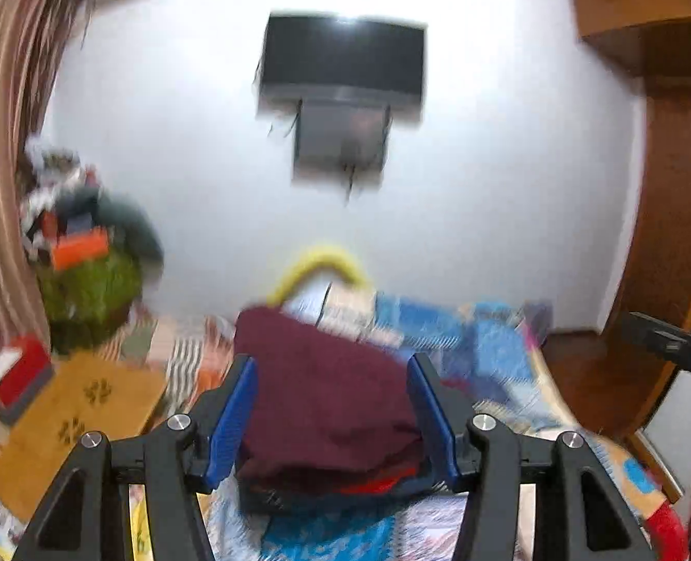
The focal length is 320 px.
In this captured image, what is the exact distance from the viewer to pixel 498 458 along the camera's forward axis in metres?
0.07

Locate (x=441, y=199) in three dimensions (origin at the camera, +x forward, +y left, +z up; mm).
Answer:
(1501, -482, 400)

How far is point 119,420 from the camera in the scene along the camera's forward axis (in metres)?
0.51

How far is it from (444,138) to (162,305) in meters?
1.74

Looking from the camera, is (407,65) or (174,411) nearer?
(174,411)

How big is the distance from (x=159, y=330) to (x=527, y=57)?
2178 millimetres

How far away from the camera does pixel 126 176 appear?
1.29 meters

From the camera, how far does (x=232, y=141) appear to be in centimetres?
131.2

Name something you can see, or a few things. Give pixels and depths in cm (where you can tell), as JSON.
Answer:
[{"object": "orange garment", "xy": [378, 485], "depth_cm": 32.2}, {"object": "red box", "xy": [17, 370]}, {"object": "TV", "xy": [343, 61], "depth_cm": 115.6}, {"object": "wooden lap table", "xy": [74, 428]}, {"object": "wooden wardrobe", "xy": [668, 205]}, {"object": "patchwork bedspread", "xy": [332, 541], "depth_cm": 35.4}]

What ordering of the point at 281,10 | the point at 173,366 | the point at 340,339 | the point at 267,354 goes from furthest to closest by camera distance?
the point at 281,10 → the point at 173,366 → the point at 340,339 → the point at 267,354

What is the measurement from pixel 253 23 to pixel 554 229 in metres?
1.99

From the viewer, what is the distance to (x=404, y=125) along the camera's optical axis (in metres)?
1.35

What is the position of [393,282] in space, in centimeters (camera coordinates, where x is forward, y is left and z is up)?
(165.1, -25.3, -0.8)

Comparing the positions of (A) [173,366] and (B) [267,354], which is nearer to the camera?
(B) [267,354]

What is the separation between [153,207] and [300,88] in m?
0.93

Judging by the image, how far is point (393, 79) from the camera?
3.949ft

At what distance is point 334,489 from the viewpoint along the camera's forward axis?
0.972 feet

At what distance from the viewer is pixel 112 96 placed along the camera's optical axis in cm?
111.9
